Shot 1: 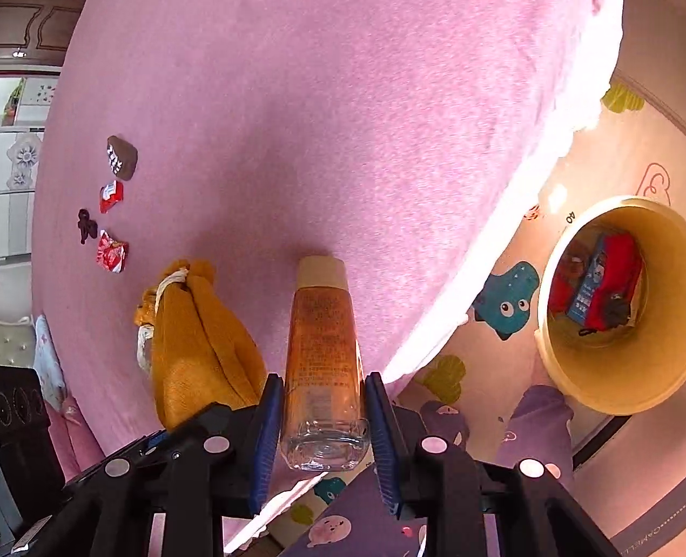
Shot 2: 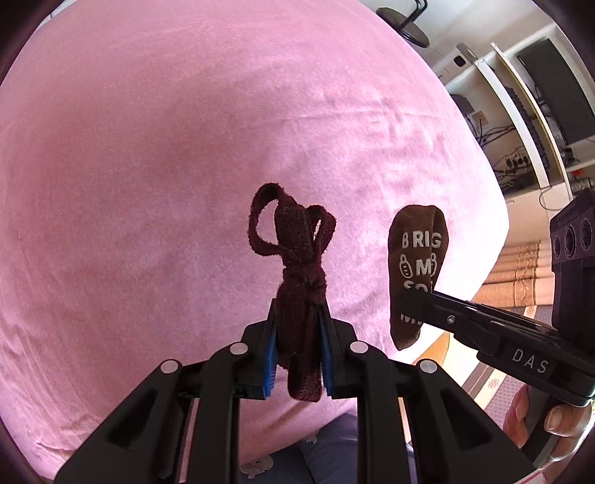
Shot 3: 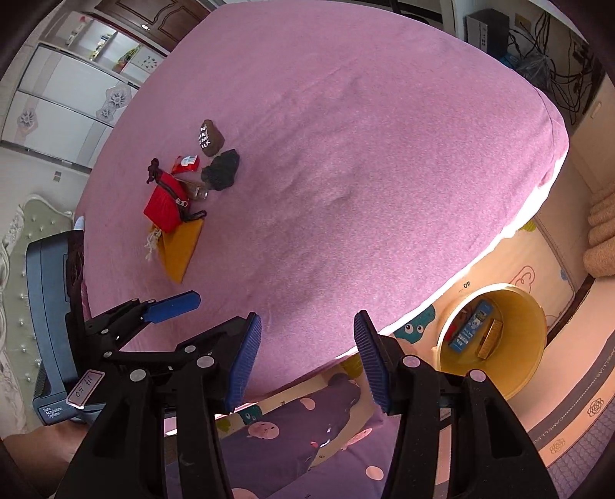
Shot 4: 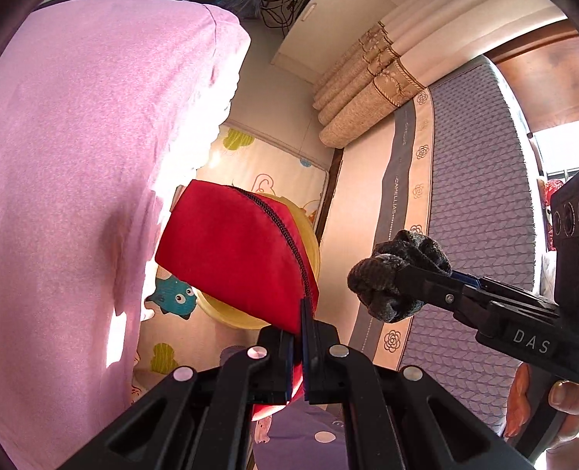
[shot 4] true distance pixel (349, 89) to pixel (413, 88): 0.230 metres
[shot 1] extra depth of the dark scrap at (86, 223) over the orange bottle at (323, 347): 0.389 metres
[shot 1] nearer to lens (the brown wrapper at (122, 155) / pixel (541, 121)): pixel (541, 121)
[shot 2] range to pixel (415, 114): 0.307 metres
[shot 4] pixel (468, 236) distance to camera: 0.290 metres
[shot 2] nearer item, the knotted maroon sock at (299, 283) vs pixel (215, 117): the knotted maroon sock at (299, 283)
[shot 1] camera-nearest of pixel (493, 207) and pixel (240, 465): pixel (240, 465)
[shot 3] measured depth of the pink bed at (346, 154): 0.277 metres
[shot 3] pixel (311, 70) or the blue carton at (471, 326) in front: pixel (311, 70)
